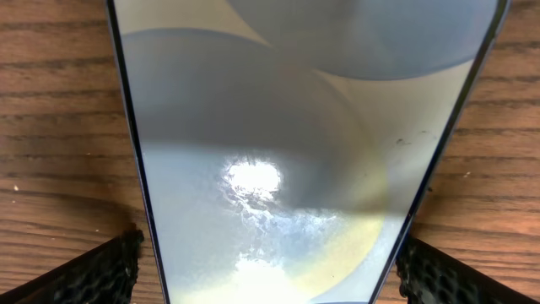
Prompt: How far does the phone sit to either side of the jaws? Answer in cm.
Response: Maybe 0.6 cm to the right.

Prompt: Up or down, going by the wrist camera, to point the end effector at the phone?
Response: Head up to aim at the phone.

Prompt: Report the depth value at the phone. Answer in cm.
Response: Depth: 6.1 cm.

